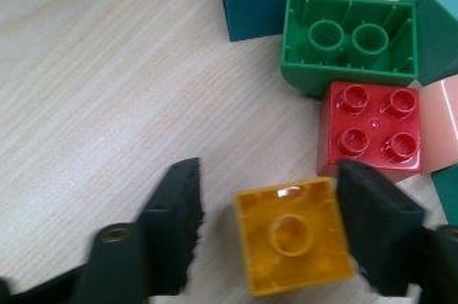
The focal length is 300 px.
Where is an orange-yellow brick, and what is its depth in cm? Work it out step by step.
Pixel: (291, 226)
Edge pixels: (283, 184), (302, 287)
Size in the image = sqrt((302 - 283)^2 + (287 - 184)^2) = 105 px
Actual size: about 3.2 cm
Depth = focal length * actual size / size in the image = 300 * 3.2 / 105 = 9.1 cm
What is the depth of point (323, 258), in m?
0.09
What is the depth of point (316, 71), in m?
0.11
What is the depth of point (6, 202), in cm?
12.3
